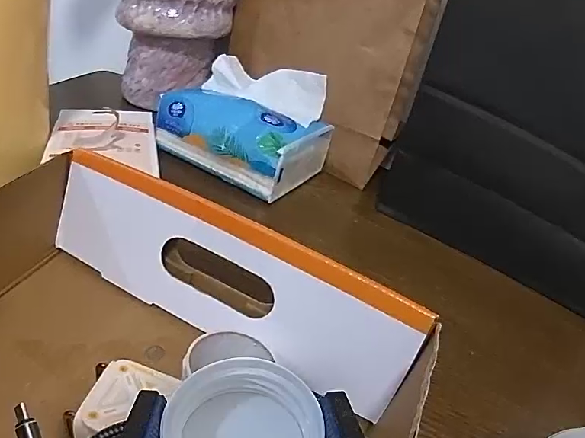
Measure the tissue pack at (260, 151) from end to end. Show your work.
Real size ≈ 15.7 cm
Endpoints: (155, 120), (320, 169)
Size in the image = √((320 − 155)² + (169 − 120)²) = 172 px
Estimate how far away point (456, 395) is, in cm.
25.8
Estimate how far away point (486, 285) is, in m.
0.356
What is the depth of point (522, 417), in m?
0.252
